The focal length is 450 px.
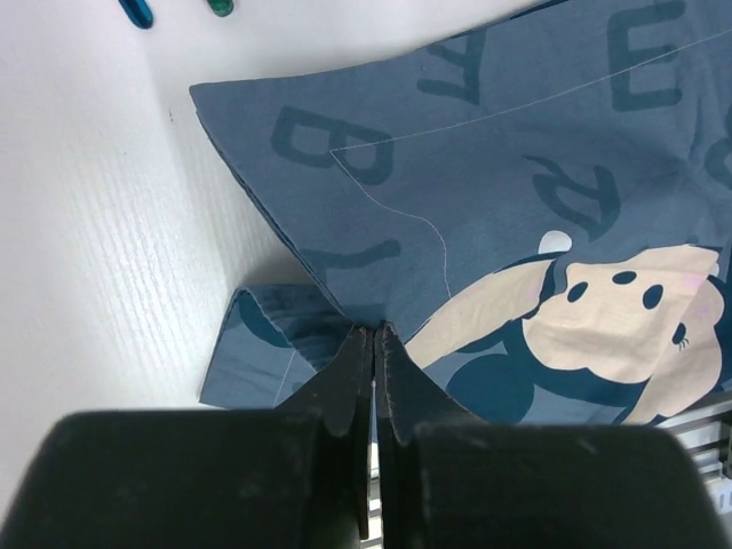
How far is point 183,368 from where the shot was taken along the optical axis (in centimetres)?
29.3

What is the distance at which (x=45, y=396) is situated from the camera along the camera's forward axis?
28.3 cm

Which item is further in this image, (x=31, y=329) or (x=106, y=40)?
(x=31, y=329)

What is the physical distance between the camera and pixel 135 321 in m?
0.278

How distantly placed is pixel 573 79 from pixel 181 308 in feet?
0.930

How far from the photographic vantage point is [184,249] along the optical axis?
0.270 metres

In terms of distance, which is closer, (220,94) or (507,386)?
(220,94)

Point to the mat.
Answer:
[493,195]

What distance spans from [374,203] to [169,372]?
178mm

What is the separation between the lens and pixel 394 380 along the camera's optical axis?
0.306 ft

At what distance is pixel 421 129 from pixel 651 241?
176 mm

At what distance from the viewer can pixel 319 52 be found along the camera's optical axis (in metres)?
0.250

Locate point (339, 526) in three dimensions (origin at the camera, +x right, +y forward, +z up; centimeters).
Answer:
(-0.4, 6.1, -3.4)

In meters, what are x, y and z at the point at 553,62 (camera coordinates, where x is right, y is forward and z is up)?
(0.111, 0.270, 0.130)

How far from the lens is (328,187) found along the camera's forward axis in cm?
23.7

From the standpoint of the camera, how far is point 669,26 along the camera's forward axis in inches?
10.91

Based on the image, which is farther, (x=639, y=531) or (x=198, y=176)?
(x=198, y=176)

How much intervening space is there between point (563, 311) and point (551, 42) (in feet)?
0.578
